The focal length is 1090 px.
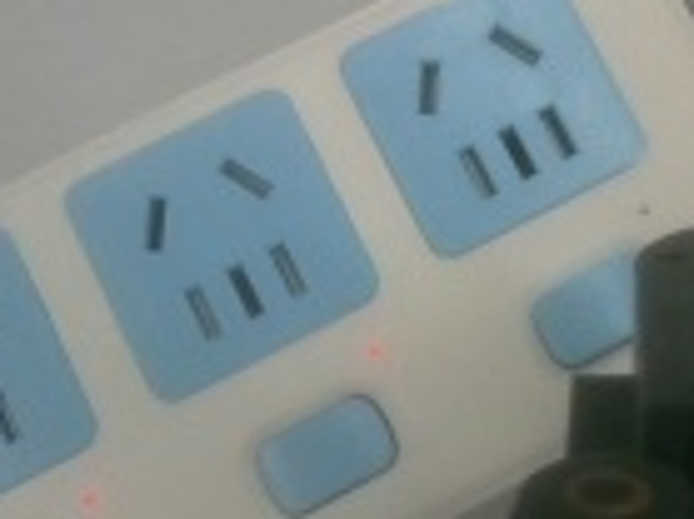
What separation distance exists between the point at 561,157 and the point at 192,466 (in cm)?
6.5

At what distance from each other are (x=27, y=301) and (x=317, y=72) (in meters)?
0.050

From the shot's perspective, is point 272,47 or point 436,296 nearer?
point 436,296

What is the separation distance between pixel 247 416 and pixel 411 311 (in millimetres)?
26

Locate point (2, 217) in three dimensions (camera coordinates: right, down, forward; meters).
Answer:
(-0.046, -0.006, 0.166)

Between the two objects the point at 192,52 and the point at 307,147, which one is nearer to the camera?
the point at 307,147

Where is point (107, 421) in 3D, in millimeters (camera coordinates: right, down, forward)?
(-31, 22, 159)

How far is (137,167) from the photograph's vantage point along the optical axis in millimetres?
163

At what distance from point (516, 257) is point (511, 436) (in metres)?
0.025

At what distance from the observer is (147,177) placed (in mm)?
163

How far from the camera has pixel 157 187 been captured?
16.2 centimetres

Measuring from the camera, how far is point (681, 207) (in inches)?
5.82

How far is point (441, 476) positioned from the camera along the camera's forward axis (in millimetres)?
150

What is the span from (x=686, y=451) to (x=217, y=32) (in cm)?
13.8

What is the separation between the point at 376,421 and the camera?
15.2cm

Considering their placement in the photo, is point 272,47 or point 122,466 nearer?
point 122,466

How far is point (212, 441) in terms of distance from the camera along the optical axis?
0.156 m

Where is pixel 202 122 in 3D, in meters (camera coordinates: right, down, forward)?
(-0.019, -0.019, 0.162)

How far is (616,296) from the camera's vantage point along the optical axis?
14.7 centimetres

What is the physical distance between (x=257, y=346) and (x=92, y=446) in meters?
0.025

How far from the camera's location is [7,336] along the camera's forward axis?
16.3 centimetres
